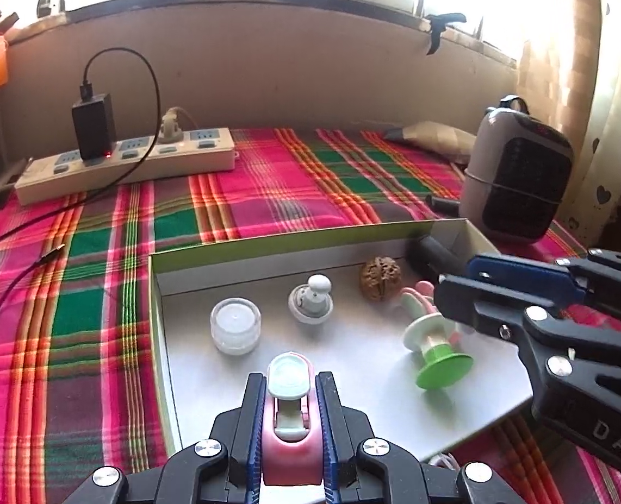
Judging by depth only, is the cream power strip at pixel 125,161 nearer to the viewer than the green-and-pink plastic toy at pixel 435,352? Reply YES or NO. NO.
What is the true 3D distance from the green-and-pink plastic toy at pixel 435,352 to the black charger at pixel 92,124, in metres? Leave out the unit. 0.359
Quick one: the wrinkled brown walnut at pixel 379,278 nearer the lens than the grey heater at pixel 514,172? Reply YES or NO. YES.
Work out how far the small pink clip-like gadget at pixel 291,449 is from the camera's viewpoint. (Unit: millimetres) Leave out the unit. 80
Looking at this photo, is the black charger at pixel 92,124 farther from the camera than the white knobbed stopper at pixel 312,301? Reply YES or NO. YES.
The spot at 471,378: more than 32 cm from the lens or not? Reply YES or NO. NO.
